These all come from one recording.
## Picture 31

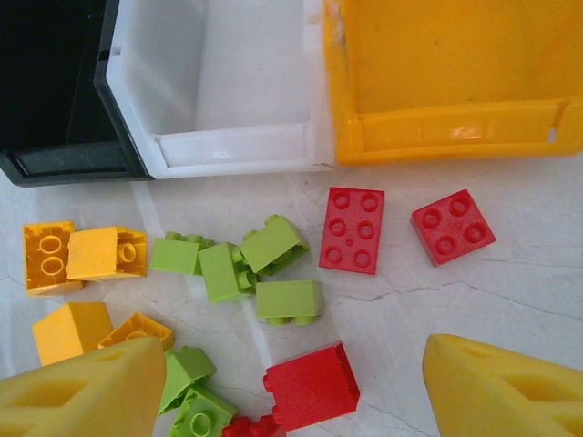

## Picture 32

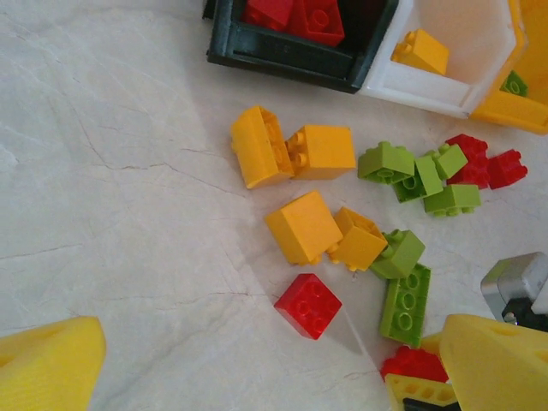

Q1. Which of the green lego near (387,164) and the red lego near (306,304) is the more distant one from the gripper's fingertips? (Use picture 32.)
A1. green lego

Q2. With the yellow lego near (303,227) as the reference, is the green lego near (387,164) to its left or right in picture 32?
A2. right

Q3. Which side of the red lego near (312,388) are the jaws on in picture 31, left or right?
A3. left

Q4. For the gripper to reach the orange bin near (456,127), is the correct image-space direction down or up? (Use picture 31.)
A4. up

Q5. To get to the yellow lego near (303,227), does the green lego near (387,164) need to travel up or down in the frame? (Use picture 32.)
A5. down

